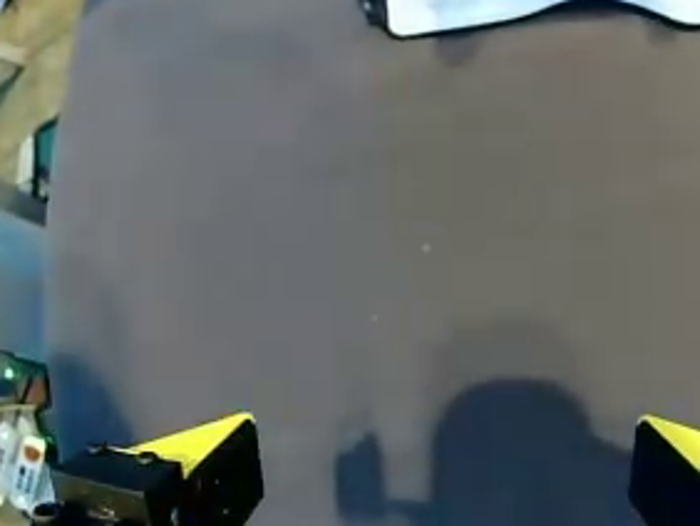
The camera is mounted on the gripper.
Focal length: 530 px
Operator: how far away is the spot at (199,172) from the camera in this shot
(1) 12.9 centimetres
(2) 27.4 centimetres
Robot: 2
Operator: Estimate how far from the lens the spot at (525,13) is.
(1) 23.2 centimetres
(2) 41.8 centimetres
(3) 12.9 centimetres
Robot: 1
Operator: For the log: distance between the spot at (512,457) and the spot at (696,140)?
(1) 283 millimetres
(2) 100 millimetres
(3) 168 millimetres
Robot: 3
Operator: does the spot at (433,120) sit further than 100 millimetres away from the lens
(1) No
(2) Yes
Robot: 2
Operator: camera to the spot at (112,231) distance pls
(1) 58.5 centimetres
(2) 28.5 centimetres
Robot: 2
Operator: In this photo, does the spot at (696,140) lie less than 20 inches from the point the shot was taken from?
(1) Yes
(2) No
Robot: 1
